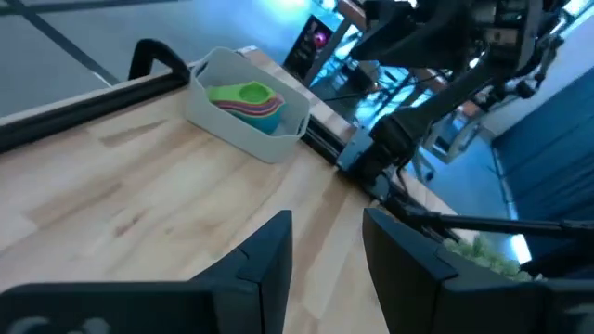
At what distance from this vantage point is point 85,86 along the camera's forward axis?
156.9cm

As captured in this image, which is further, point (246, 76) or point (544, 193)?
point (544, 193)

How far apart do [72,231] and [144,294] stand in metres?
0.35

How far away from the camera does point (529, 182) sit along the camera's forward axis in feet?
10.87

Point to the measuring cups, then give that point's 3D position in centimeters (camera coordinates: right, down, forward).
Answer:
(243, 93), at (-9.5, -12.9, 50.4)

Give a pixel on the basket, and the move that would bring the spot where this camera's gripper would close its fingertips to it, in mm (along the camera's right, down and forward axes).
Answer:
[237, 131], offset (-113, -83, 382)

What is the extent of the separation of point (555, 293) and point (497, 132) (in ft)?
17.27

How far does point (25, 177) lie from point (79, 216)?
0.07 meters

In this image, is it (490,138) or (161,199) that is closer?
(161,199)

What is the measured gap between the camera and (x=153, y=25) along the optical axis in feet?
7.31

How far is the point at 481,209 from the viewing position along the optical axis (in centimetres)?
293.0

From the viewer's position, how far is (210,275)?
62mm

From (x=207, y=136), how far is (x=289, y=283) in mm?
444

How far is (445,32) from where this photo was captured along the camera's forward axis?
0.29 metres

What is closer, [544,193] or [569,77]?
[544,193]

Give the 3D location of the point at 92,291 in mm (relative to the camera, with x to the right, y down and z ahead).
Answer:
(-25, 14, 35)

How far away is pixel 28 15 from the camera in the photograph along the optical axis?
1.67 metres

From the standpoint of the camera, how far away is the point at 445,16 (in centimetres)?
28.4

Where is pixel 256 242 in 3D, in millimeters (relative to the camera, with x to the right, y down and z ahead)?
(-11, 19, 77)
